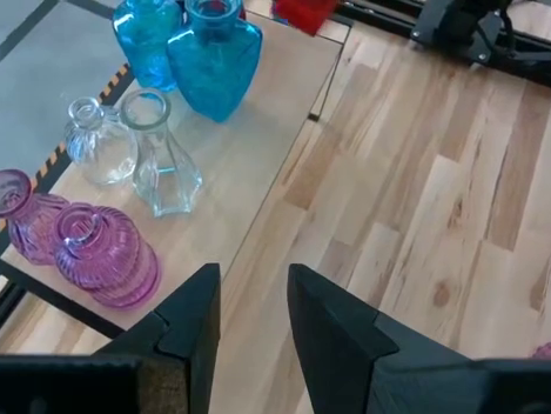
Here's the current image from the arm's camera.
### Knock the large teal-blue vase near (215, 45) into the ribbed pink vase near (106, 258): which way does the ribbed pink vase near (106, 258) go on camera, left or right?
left

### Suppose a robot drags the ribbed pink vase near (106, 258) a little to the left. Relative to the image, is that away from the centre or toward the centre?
away from the centre

